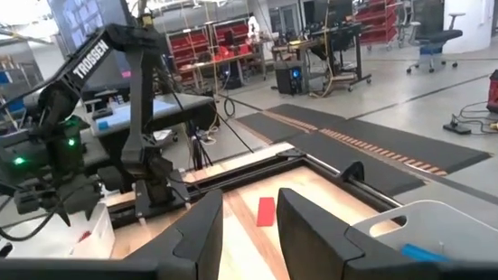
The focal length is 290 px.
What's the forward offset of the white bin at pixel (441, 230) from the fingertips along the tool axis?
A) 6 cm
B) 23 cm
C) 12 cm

B

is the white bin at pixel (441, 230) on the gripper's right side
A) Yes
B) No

A

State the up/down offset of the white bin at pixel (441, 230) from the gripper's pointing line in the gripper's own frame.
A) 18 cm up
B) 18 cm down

B

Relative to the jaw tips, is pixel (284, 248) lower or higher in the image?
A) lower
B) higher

A

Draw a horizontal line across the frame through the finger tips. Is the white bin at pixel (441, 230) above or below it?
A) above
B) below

B

